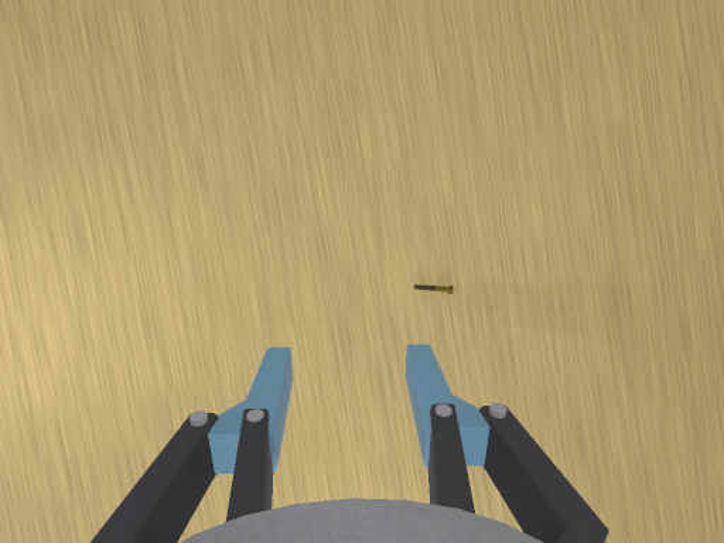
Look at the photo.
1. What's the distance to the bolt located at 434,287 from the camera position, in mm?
243
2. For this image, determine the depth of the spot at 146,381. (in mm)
248
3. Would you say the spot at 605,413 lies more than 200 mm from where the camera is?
Yep
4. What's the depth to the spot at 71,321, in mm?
247
